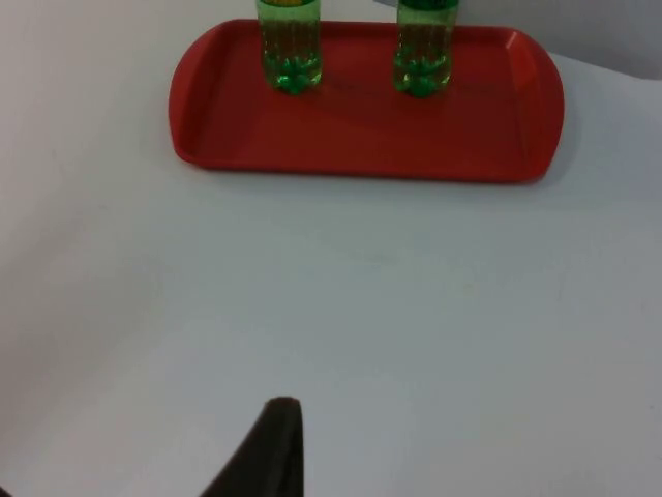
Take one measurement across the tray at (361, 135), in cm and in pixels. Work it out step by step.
Actual size ≈ 38.5 cm
Opposite edges: (170, 92), (564, 107)
Size in the image = sqrt((564 - 170)^2 + (107 - 92)^2) = 394 px
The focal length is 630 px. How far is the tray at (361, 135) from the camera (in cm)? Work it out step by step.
Depth = focal length * actual size / size in the image = 630 * 38.5 / 394 = 61.6 cm
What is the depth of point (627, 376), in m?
0.445
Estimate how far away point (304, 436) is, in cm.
42.1
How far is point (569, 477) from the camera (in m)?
0.399
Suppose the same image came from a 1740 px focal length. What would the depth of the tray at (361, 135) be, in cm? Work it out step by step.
Depth = focal length * actual size / size in the image = 1740 * 38.5 / 394 = 170.0 cm
